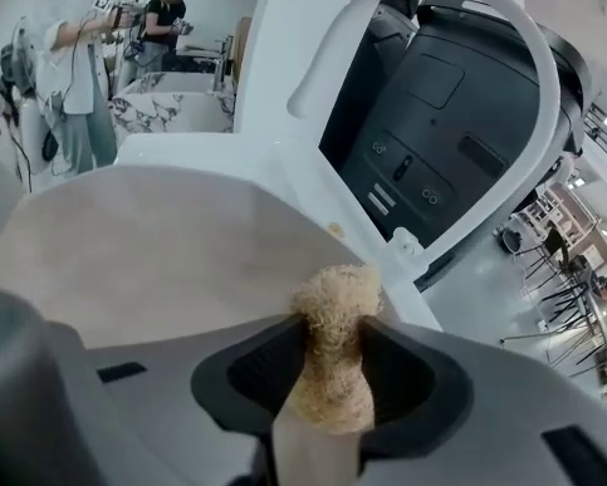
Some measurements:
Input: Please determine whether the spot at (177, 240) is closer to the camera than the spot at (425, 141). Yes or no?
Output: Yes.
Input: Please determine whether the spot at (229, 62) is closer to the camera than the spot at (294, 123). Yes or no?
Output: No.
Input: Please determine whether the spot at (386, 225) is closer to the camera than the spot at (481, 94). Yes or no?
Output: No.
